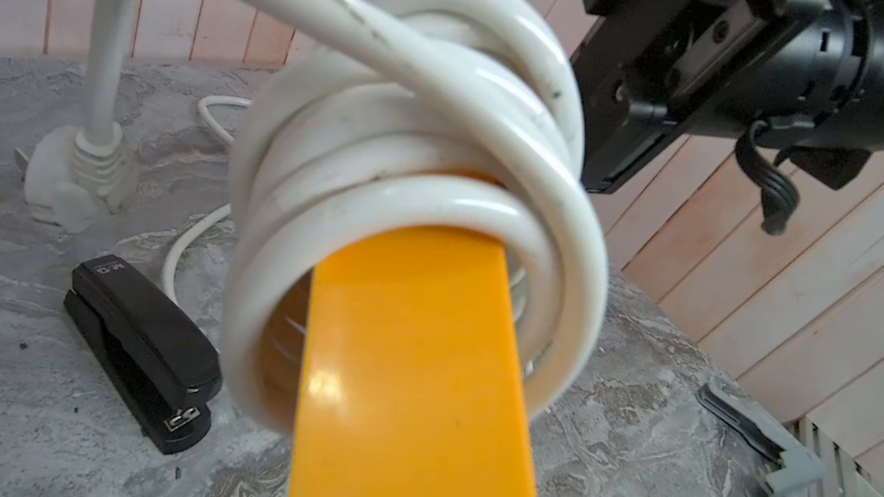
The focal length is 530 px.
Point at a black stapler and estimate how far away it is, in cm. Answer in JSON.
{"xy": [143, 331], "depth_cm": 25.8}
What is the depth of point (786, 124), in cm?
16.4
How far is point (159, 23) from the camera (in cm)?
50.8
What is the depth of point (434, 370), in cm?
6.5
